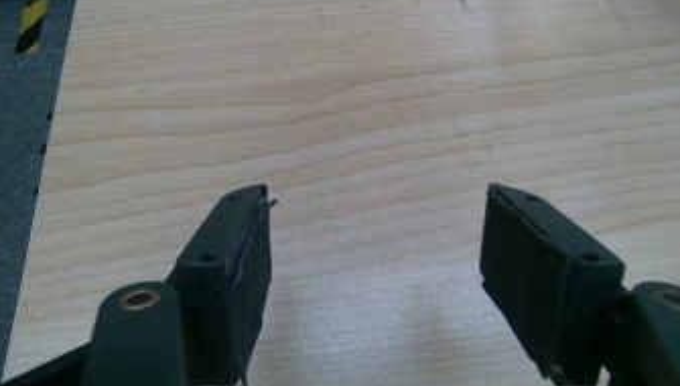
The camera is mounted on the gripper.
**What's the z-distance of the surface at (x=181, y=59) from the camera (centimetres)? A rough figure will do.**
I'd say 17cm.

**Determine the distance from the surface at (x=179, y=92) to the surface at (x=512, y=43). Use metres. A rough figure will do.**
Roughly 0.13m.

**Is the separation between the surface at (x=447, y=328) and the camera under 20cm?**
Yes.

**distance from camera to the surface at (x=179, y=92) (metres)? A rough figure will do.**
That's 0.16m.

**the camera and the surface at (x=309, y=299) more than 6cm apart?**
Yes.

